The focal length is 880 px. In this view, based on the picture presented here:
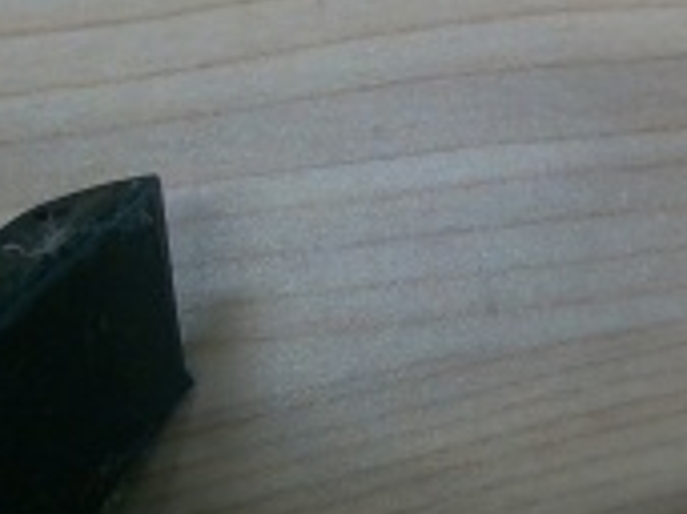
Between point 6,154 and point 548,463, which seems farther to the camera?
point 6,154

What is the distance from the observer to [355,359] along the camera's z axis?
0.101 meters

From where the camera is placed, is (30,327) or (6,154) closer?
(30,327)

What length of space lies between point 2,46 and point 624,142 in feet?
0.271

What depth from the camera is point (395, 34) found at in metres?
0.114

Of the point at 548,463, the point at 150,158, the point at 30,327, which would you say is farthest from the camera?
the point at 150,158

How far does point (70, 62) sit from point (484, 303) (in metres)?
0.064

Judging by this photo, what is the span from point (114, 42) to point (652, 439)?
0.085 metres

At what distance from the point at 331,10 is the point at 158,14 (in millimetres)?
23

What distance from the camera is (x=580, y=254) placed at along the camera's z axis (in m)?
0.100

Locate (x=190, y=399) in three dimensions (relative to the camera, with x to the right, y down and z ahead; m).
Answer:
(-0.016, 0.015, 0.103)

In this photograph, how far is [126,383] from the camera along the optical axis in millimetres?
84

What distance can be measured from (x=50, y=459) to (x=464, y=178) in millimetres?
54

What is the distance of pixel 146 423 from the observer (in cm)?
8.7

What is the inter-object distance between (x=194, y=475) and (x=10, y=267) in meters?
0.035

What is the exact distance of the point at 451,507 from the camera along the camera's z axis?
0.306 ft

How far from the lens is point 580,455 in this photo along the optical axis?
92 mm

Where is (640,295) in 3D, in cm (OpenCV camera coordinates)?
(3.4, 0.5, 9.7)

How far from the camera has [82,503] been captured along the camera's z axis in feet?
0.265

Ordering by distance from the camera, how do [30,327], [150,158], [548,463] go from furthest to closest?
[150,158] > [548,463] > [30,327]

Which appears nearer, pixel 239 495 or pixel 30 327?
pixel 30 327

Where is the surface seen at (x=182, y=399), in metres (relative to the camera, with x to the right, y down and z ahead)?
(-0.017, 0.015, 0.103)

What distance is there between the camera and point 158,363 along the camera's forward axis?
0.087 meters
